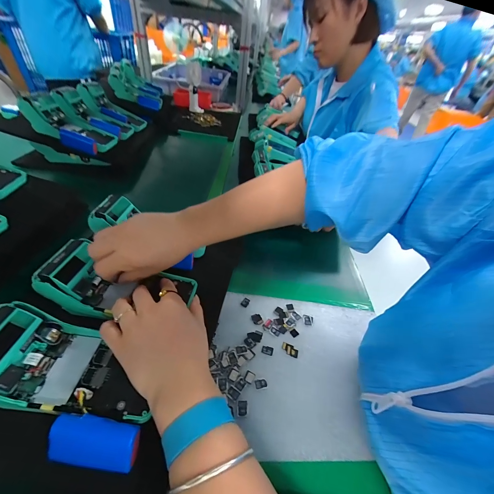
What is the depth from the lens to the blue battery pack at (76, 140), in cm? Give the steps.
Edges: (59, 134), (97, 149)
Physical size across the line of sight ≈ 8.8 cm
Apparent size = √((97 - 59)² + (149 - 134)²) = 41 px
Focal length ≈ 240 px
Depth = focal length · physical size / apparent size = 240 · 8.8 / 41 = 51.5 cm
